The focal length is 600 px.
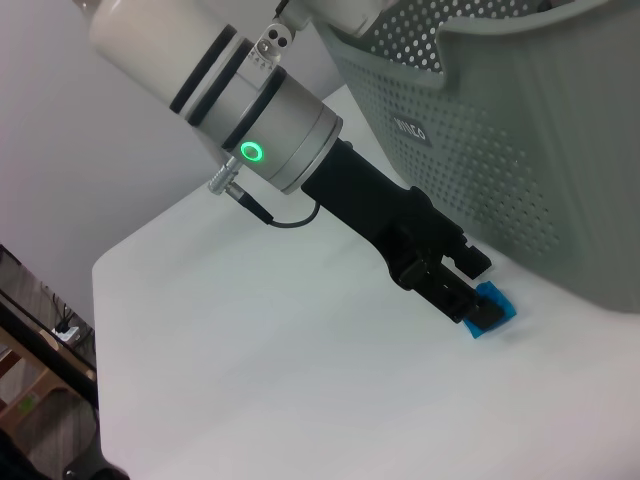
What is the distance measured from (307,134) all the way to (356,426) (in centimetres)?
18.8

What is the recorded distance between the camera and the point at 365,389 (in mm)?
406

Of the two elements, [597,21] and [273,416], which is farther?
[273,416]

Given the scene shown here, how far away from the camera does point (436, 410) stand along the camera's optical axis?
36.6 centimetres

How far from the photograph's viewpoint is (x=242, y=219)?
2.221 feet

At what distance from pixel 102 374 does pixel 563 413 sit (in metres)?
0.432

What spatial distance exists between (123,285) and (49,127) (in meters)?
0.222

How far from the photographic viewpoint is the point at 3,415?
1826 millimetres

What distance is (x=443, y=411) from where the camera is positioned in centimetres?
36.3

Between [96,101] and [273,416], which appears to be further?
[96,101]

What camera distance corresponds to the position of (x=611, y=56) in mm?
246

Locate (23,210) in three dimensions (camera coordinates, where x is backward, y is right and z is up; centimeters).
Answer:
(-78.8, -39.0, 4.3)

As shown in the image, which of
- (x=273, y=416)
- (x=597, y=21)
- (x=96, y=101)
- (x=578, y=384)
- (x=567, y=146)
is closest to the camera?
(x=597, y=21)

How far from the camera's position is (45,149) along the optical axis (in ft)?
2.492

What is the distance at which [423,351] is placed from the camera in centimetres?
40.5

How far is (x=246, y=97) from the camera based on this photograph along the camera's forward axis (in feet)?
1.020

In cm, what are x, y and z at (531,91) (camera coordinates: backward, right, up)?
(-26.4, 8.9, 6.6)

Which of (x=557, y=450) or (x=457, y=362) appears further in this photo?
(x=457, y=362)

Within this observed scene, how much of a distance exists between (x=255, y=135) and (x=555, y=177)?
0.152m

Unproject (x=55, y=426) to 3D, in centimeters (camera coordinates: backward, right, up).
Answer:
(-191.7, -84.8, -57.4)

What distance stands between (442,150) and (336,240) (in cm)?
19.3

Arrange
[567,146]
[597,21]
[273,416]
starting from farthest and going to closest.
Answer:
[273,416] → [567,146] → [597,21]

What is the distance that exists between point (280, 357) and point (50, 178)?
0.471 metres
